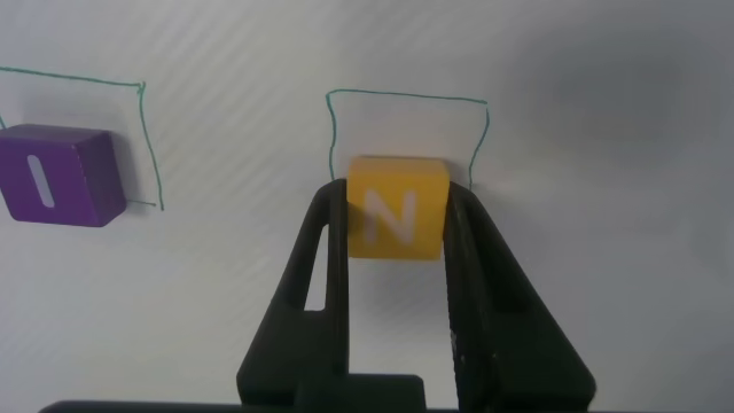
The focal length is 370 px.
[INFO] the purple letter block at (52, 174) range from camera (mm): 113
